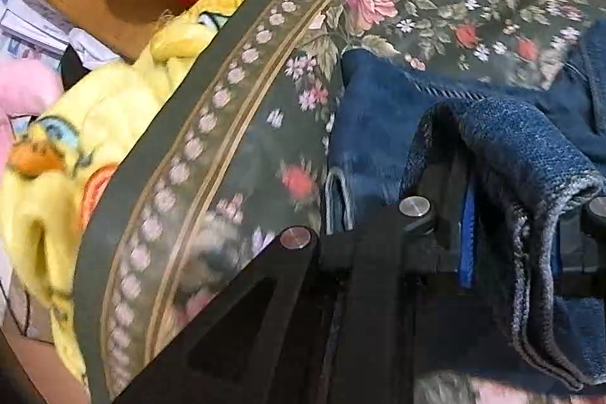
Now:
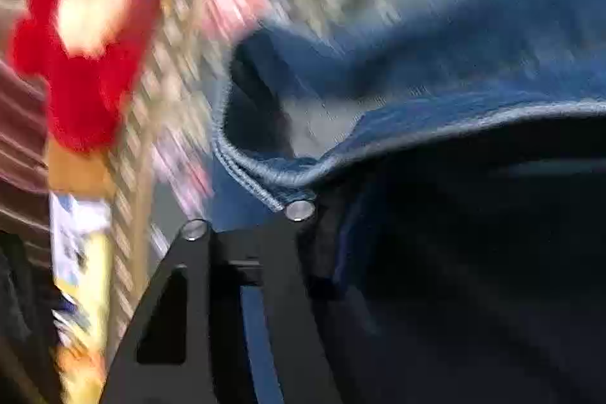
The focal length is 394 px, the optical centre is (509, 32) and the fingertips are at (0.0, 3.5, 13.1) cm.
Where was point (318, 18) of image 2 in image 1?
[429, 47]
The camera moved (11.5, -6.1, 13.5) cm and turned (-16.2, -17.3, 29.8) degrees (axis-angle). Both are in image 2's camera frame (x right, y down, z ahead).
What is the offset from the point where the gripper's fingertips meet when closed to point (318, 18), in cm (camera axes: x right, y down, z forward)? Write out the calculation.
In image 1: (429, 47)
Lens distortion: too large to triangulate
Depth ≈ 18.1 cm
Right of the camera ≈ -9.6 cm
Down from the camera ≈ -0.7 cm
Offset = (right, down, depth) - fingertips = (-9.6, -0.7, 18.1) - (0.0, 3.5, 13.1) = (-9.6, -4.2, 5.0) cm
Between the fingers? no
